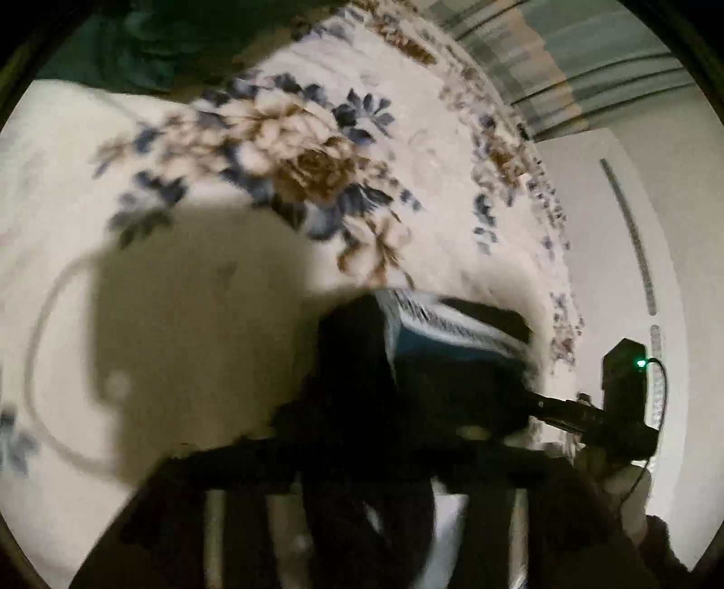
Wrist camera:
I want to know how far the surface at [575, 361] is from the surface at [525, 110].
a: 107.6cm
b: 24.4cm
c: 51.2cm
d: 11.6cm
Answer: a
Tell which is farther away: the surface at [539, 172] or the surface at [269, 328].
a: the surface at [269, 328]
b: the surface at [539, 172]
Answer: b
Which of the surface at [510, 137] and the surface at [525, 110] is at the greater distance from the camera?
a: the surface at [525, 110]
b: the surface at [510, 137]
Answer: a
How far back from the lens is the surface at [188, 422]?
a: 17.9cm
b: 4.6cm
c: 9.1cm
d: 2.3cm
Answer: c
Please tell me the depth of the surface at [575, 361] as seen from the camera.
a: 105.6cm
b: 51.5cm
c: 216.7cm
Answer: b
What's the camera depth reading for the surface at [188, 164]?
a: 17.6cm
b: 10.3cm
Answer: b
Distance from the surface at [188, 164] to the surface at [539, 172]?
a: 43.6cm
b: 87.9cm
Answer: b
